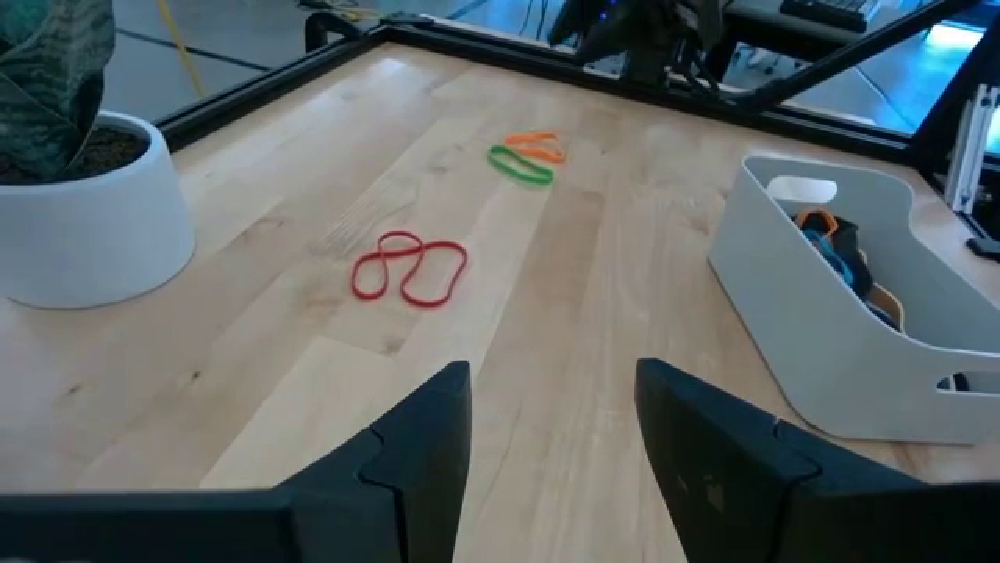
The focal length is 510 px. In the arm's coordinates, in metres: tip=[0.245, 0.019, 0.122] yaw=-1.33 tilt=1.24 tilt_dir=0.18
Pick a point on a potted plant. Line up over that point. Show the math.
Potted plant: pixel (96, 225)
Spot straight below the gripper: below the image
Offset right in the image ≈ -0.202 m
Offset up in the image ≈ 0.141 m
Image right, in the arm's axes = (cos(yaw), sin(yaw)) = (cos(-1.33), sin(-1.33)) = (0.238, -0.971)
Image up, in the arm's axes = (-sin(yaw), cos(yaw)) = (0.971, 0.238)
Move = offset right × image right + offset up × image up = -0.202 × (0.238, -0.971) + 0.141 × (0.971, 0.238) = (0.089, 0.230) m
New position = tip + move = (0.245, 0.019) + (0.089, 0.230) = (0.334, 0.249) m
Distance to move = √(0.089² + 0.230²) = 0.247 m
Already lined up (within 0.02 m)? 0.247 ≥ 0.02, so no
